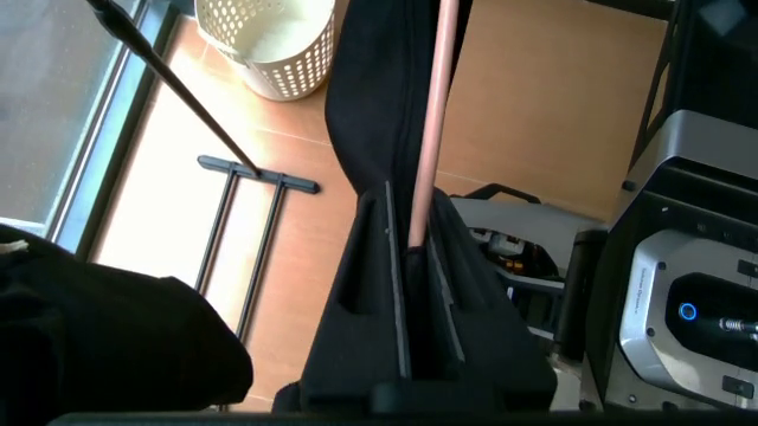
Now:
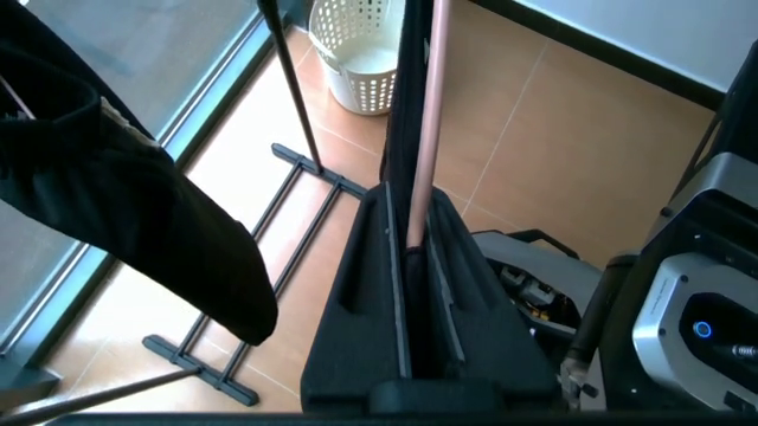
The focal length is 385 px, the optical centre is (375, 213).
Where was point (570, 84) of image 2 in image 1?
[495, 16]
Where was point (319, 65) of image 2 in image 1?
[223, 59]
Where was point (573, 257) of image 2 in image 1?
[535, 202]
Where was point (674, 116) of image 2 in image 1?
[603, 28]
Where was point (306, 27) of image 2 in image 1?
[196, 17]
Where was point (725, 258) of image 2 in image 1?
[697, 227]
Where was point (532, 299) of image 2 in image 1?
[503, 252]
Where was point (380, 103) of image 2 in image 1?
[302, 85]
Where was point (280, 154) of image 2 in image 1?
[209, 166]
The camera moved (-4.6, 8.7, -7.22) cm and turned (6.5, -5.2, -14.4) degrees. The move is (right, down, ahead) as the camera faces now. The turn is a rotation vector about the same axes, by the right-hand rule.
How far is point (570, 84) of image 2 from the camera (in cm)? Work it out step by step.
Match in image 1: (495, 16)
Lens distortion: small
Corrected for the turn = (495, 16) rotated by (-6.5, 5.2, 14.4) degrees = (568, 101)
Shift in y = 101 - 84 = 17 px
Pixels from centre = 101 - 213 = -112 px
Depth = (focal length × move down - pixels from centre × move ahead) / shift = (385 × 8.7 - (-112) × (-7.22)) / 17 = (3349.5 - 808.64) / 17 = 2540.86 / 17 = 149.5 cm
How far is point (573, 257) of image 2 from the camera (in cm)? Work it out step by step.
Match in image 1: (535, 202)
Lens distortion: small
Corrected for the turn = (535, 202) rotated by (-6.5, 5.2, 14.4) degrees = (571, 293)
Shift in y = 293 - 257 = 36 px
Pixels from centre = 293 - 213 = 80 px
Depth = (focal length × move down - pixels from centre × move ahead) / shift = (385 × 8.7 - 80 × (-7.22)) / 36 = (3349.5 - (-577.6)) / 36 = 3927.1 / 36 = 109.1 cm
